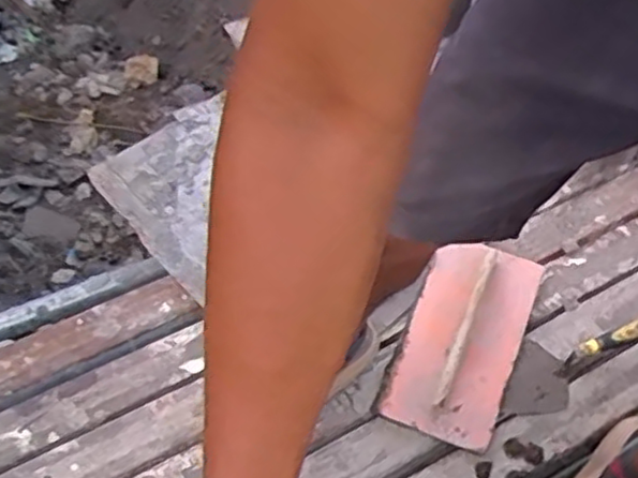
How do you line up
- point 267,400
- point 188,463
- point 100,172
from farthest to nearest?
1. point 100,172
2. point 188,463
3. point 267,400

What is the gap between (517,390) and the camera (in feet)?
3.405

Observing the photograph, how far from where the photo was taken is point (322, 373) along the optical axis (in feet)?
1.157

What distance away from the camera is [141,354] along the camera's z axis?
3.485ft

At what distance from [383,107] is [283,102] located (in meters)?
0.040

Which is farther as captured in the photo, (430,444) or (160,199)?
(160,199)

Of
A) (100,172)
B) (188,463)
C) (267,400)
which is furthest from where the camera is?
(100,172)

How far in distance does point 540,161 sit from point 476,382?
20.48 inches

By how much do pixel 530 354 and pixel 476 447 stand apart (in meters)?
0.171

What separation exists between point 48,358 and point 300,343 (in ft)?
2.676

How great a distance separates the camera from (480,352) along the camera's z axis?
3.424 feet

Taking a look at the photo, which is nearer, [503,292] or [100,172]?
[503,292]

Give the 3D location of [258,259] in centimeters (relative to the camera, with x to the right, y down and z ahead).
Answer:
(-2.6, 0.9, 31.9)

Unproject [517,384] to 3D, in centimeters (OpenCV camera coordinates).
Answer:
(28.4, 20.8, 104.0)

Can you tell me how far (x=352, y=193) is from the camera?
0.318 m

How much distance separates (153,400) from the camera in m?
1.024

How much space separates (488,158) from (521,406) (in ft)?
1.874

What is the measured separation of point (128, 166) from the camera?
1223 millimetres

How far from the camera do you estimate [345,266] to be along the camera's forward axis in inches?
13.04

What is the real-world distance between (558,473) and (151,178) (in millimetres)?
771

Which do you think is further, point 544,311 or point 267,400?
point 544,311

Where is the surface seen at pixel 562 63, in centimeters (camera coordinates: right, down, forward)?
(17.3, -12.4, 51.4)

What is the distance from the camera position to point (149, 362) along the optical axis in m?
1.053
